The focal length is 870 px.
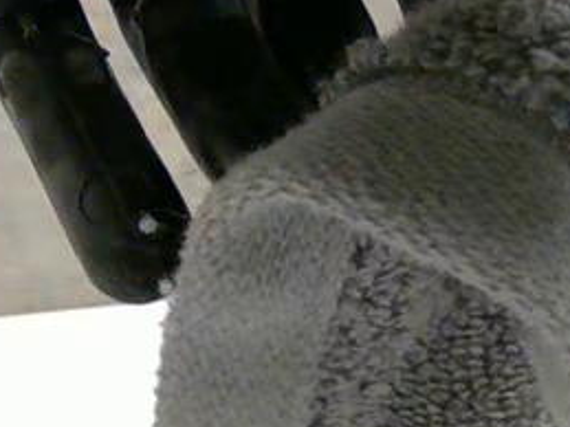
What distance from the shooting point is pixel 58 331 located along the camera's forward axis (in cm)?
63.2

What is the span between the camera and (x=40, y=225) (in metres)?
0.67

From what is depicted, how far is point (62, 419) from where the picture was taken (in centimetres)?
48.6

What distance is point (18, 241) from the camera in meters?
0.67

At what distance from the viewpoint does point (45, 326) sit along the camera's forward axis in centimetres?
64.5

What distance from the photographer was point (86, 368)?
0.56 metres
